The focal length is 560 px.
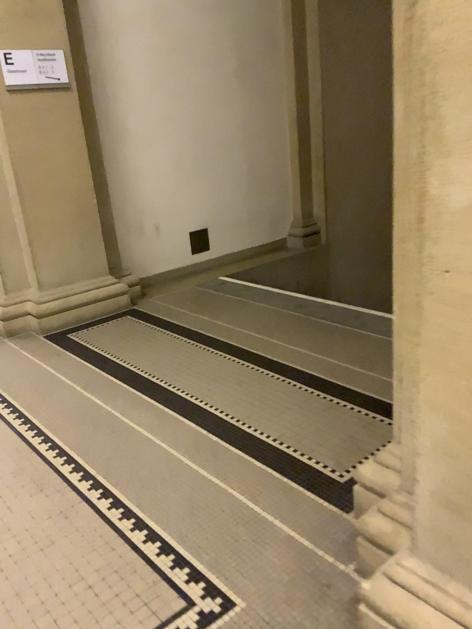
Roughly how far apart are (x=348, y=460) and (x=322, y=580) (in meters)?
0.63

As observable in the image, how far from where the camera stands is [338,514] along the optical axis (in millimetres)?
1883

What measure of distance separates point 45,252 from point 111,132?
112 cm

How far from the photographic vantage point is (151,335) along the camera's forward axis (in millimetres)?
3664

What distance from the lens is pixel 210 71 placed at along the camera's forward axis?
480 centimetres

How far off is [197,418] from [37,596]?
3.54ft

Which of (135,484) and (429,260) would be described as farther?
(135,484)

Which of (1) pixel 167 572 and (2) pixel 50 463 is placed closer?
(1) pixel 167 572

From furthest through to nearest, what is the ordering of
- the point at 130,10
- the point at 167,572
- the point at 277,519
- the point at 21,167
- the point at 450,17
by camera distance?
the point at 130,10 > the point at 21,167 > the point at 277,519 > the point at 167,572 > the point at 450,17

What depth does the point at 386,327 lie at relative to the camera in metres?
3.46

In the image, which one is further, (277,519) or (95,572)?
(277,519)

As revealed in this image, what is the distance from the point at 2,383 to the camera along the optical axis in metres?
3.18

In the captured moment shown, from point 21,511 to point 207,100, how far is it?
12.5ft

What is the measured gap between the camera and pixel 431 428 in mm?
1181

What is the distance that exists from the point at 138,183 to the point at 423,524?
12.5 feet

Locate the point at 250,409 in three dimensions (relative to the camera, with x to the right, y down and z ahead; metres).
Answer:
(0.07, 0.44, 2.61)

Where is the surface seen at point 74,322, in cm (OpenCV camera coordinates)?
(-115, 5, 399)

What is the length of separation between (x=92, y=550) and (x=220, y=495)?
48cm

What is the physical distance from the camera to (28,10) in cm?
353

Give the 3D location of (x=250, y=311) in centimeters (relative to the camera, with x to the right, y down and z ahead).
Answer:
(10, -2, 394)

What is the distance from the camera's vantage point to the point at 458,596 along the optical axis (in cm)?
121

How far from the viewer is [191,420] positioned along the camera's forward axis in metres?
2.58

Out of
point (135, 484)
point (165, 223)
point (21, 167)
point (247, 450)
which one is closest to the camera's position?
point (135, 484)
